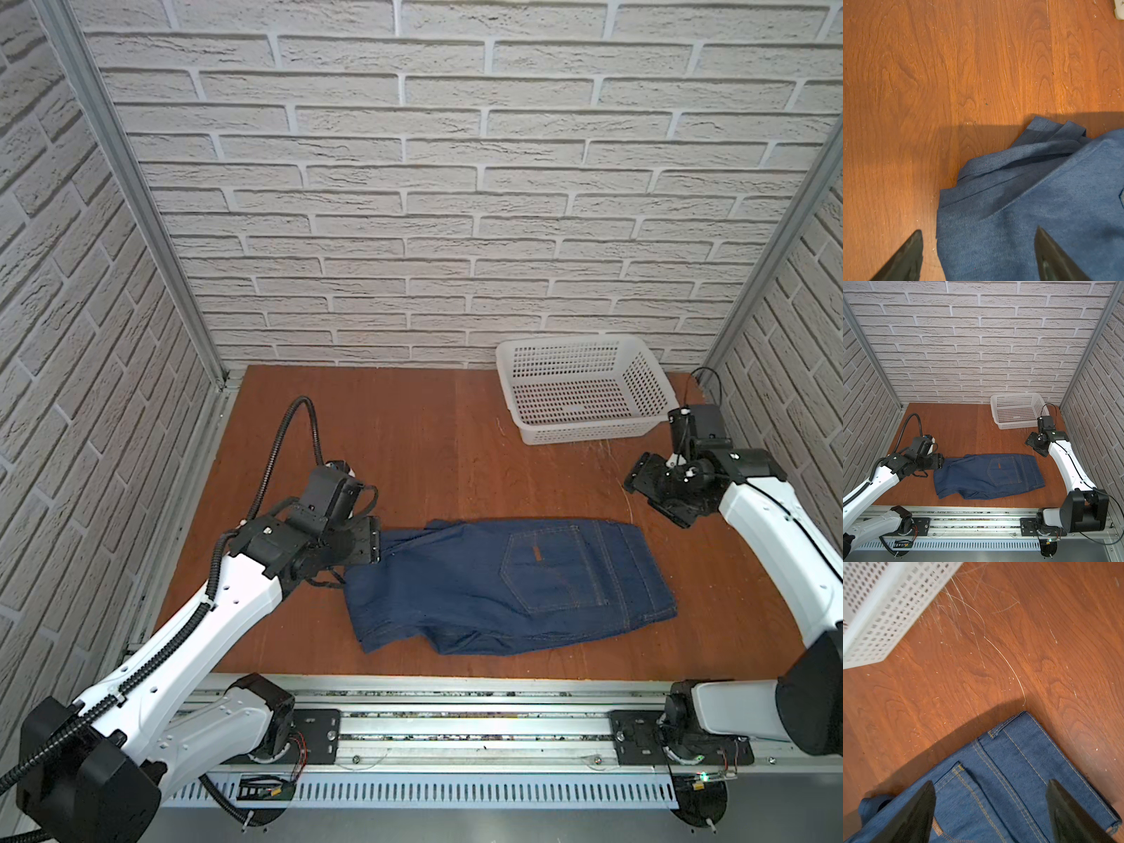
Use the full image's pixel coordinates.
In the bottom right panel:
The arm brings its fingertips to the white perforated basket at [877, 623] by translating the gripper 5.6 inches left, 3.1 inches up and 6.3 inches forward.
